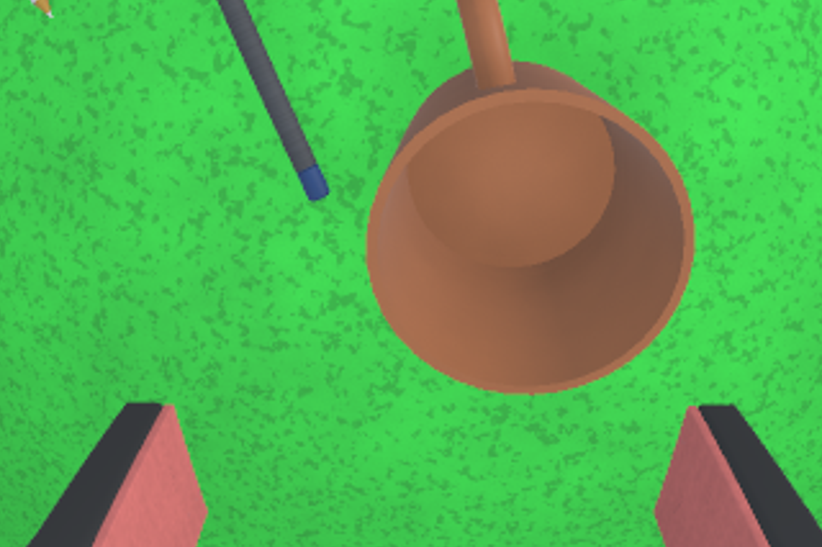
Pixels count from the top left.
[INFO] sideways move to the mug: 3.6 cm to the right.
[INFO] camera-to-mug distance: 23.0 cm.
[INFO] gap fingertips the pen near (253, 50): 18.3 cm.
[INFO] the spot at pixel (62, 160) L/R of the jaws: Left.
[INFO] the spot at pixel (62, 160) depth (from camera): 21.8 cm.
